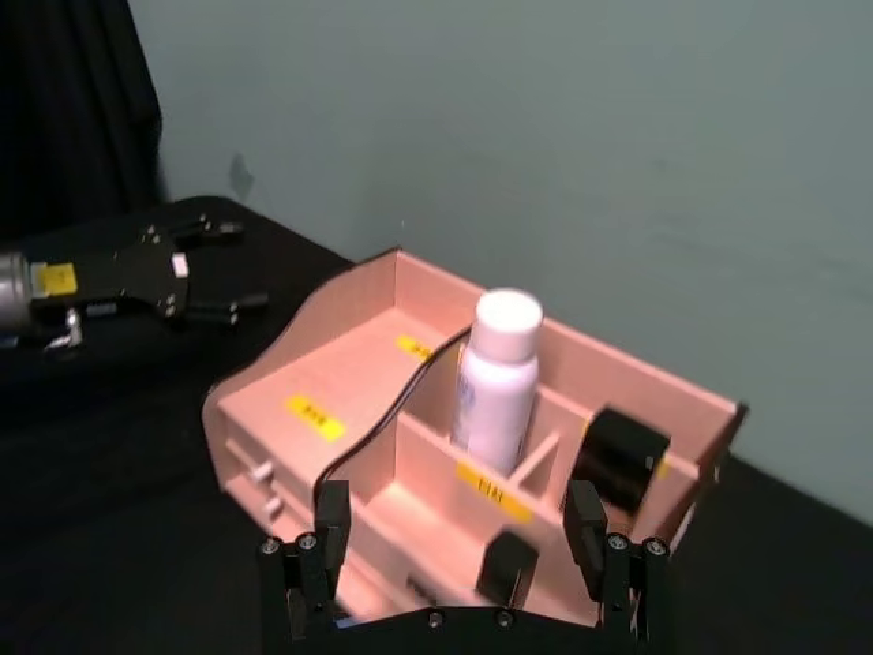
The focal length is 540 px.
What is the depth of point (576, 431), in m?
0.318
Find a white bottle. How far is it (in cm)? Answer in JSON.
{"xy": [498, 375], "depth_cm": 27.9}
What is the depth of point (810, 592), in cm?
35.9
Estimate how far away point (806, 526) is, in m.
0.404
